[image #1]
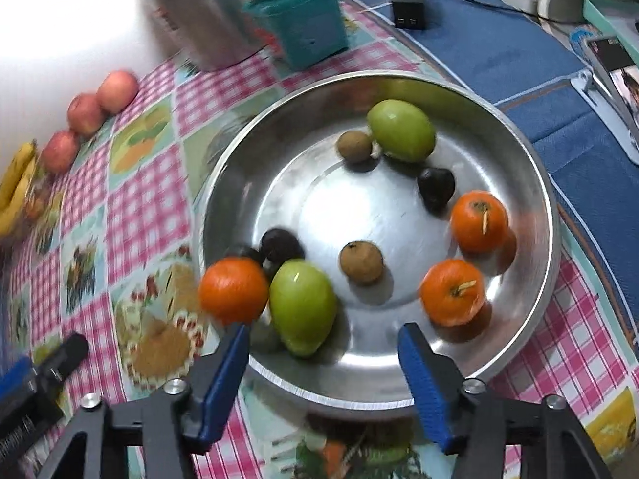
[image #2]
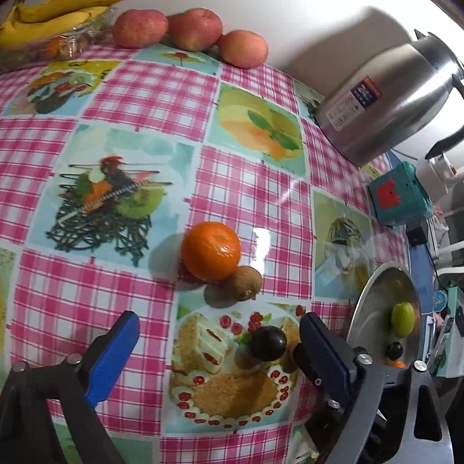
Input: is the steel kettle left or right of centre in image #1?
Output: left
